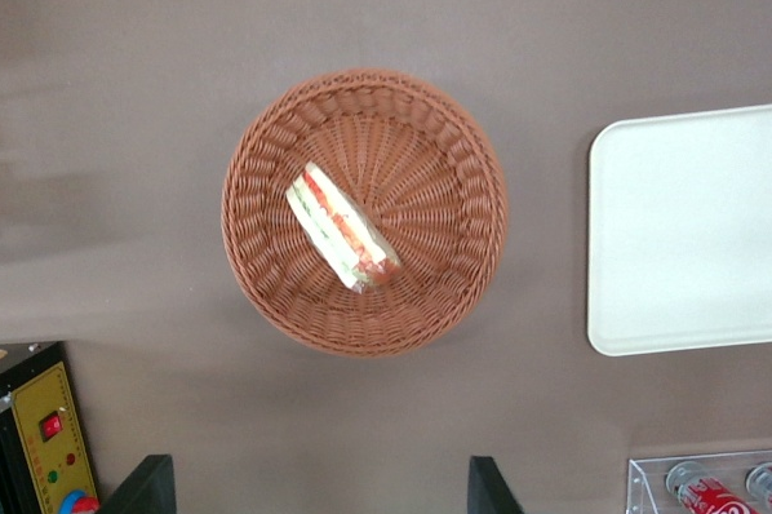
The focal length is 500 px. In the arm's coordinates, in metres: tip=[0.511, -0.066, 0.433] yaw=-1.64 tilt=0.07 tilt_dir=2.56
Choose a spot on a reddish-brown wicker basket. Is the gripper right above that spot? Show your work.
Reddish-brown wicker basket: at (389, 136)
Where the gripper would land: (357, 288)
Offset right in the image: about 0.031 m
Offset up in the image: about 0.142 m
Image right, in the arm's axes = (cos(yaw), sin(yaw)) = (cos(-1.64), sin(-1.64)) = (-0.069, -0.998)
Image up, in the arm's axes = (-sin(yaw), cos(yaw)) = (0.998, -0.069)
Move = offset right * image right + offset up * image up = 0.031 * (-0.069, -0.998) + 0.142 * (0.998, -0.069) = (0.140, -0.041) m
Target = tip + move = (0.511, -0.066) + (0.140, -0.041) = (0.651, -0.107) m
Distance to move = sqrt(0.140^2 + (-0.041)^2) = 0.146 m
Lined up (within 0.02 m)? 0.146 >= 0.02, so no
